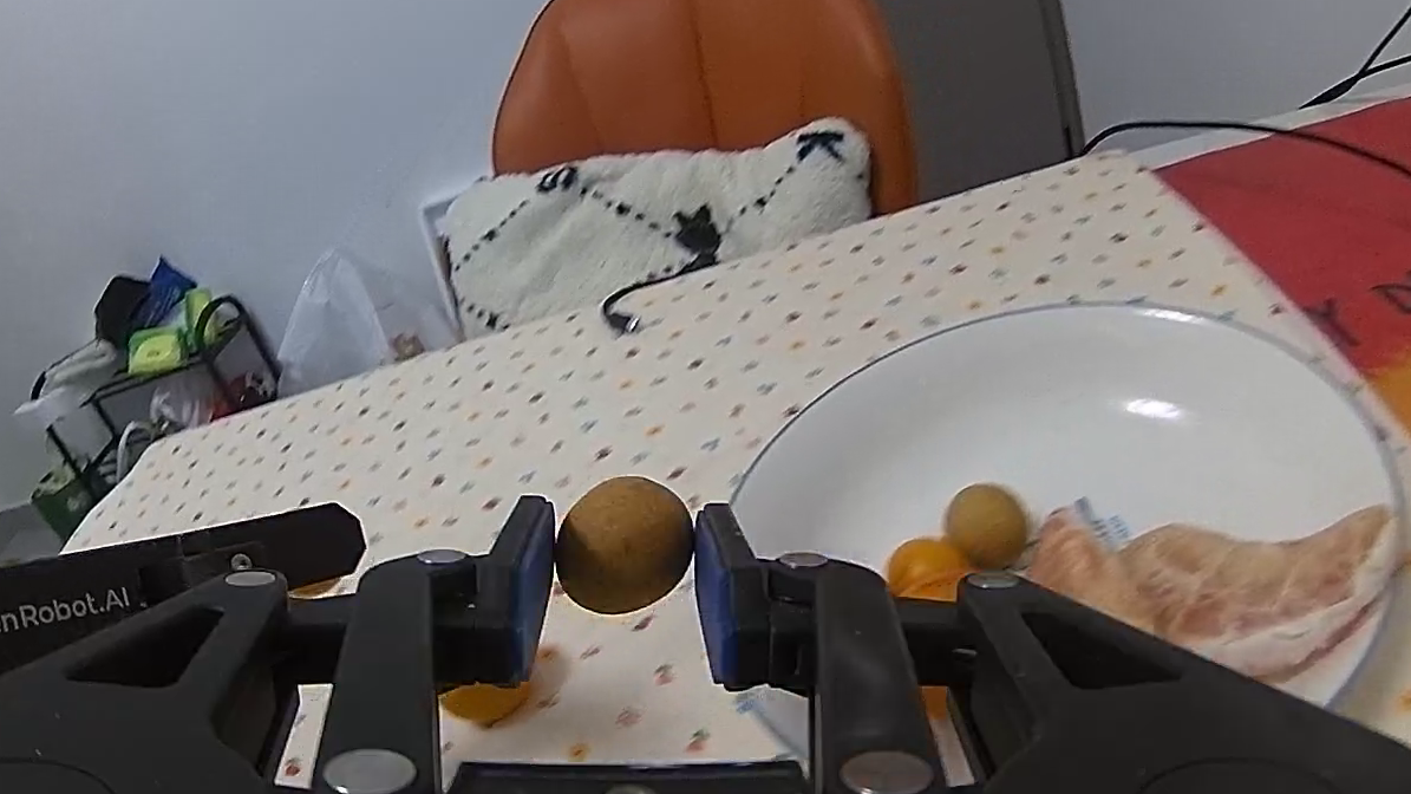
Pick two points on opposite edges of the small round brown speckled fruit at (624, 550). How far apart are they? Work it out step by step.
Physical span: about 2.1 cm
Edge pixels: (624, 476), (624, 612)
Apparent span = 612 - 476 = 136 px
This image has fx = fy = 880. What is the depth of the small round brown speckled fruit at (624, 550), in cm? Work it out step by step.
Depth = focal length * physical span / apparent span = 880 * 2.1 / 136 = 13.6 cm
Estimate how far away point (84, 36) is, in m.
1.682
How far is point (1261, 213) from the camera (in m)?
0.373
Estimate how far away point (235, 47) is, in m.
1.704
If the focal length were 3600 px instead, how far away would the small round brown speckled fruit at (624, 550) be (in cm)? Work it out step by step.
Depth = focal length * physical span / apparent span = 3600 * 2.1 / 136 = 55.6 cm
